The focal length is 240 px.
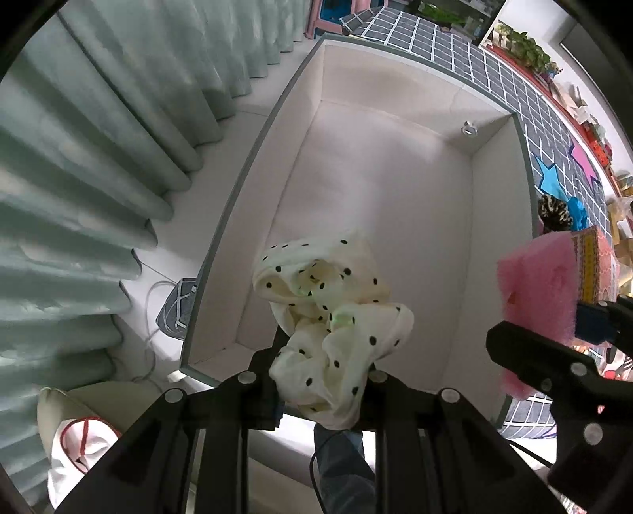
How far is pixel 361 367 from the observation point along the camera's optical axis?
0.06m

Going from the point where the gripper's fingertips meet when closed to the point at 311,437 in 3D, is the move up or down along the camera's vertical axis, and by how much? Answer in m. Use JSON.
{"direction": "down", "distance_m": 0.540}

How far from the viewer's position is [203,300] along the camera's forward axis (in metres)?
0.11

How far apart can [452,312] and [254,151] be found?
8.46 inches

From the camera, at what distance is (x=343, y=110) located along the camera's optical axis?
231 millimetres

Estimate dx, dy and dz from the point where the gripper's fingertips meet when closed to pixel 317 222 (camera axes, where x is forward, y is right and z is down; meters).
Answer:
(0.083, 0.006, -0.076)

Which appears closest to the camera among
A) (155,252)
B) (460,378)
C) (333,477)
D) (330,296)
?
(330,296)

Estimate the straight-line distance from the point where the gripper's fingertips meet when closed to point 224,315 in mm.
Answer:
58

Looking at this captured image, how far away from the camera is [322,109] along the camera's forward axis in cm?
23.1

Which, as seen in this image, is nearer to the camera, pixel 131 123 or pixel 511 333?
pixel 511 333

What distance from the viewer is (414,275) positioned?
0.21 m

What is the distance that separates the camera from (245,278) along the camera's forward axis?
0.579 feet

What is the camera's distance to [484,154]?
19.9 cm

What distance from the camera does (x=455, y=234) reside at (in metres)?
0.21

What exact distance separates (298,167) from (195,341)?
181 millimetres

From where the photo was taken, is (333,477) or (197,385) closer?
(333,477)

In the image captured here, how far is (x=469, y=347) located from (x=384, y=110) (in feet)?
0.85

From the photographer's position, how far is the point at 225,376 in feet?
0.37

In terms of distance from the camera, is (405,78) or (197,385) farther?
(197,385)

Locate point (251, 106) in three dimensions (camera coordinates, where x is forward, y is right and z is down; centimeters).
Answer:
(84.3, -25.4, -69.1)

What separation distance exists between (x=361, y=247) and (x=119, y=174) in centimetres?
70.3

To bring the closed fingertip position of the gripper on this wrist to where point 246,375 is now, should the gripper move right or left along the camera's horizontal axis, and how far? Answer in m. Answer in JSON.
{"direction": "left", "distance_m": 0.022}

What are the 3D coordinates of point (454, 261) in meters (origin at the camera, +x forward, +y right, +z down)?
(0.211, 0.142, -0.008)

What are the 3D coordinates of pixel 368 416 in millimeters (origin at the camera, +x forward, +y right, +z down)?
(65, 18, 46)

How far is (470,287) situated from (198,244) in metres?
0.79

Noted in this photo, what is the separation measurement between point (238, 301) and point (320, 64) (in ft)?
0.73

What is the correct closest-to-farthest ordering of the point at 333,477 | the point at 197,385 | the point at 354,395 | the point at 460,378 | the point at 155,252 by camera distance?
the point at 354,395 → the point at 460,378 → the point at 333,477 → the point at 197,385 → the point at 155,252
